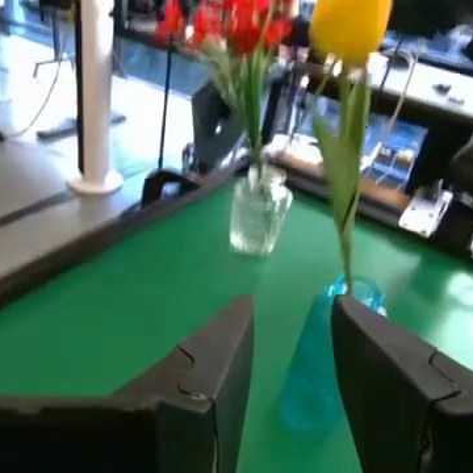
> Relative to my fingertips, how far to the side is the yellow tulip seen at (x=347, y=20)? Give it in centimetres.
2.8 right
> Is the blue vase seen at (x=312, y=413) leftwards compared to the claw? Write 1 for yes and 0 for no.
0
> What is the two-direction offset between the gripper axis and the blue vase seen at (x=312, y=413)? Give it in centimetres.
3.6 right, then 19.2 down
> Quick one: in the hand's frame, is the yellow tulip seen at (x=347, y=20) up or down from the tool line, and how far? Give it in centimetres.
8.1 up
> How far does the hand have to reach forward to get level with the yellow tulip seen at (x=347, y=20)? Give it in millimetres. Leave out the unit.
97
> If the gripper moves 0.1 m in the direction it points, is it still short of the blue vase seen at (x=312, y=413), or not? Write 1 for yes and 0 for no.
1
